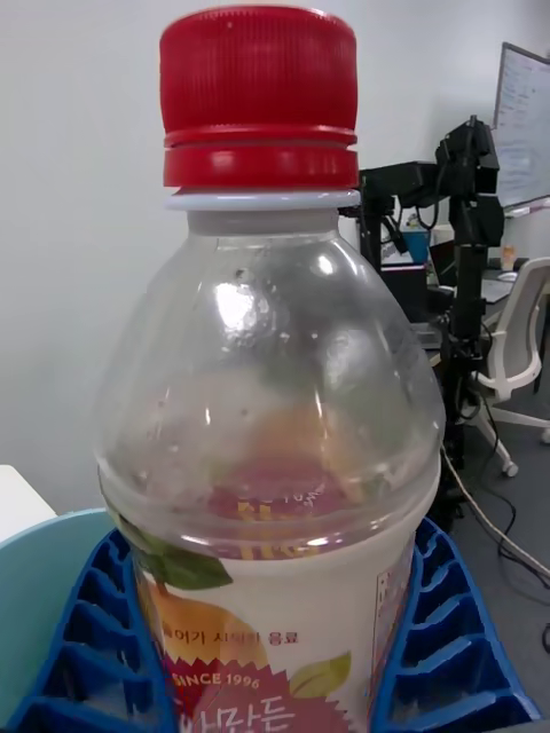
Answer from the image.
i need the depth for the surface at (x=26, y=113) about 45.6 in
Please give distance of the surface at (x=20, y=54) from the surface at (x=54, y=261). about 20.2 in
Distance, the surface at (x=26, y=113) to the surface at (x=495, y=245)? about 47.6 in
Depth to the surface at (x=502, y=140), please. about 107.9 in
